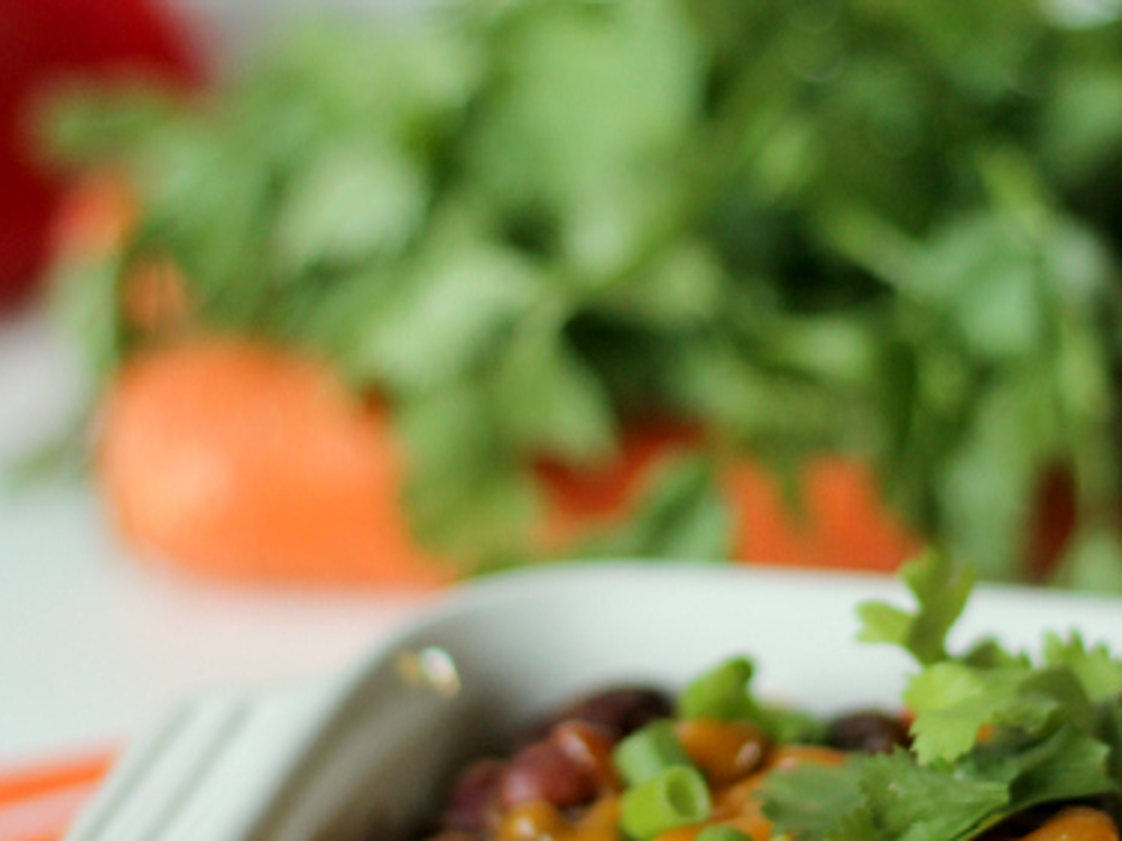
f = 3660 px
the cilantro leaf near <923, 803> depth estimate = 352 millimetres.
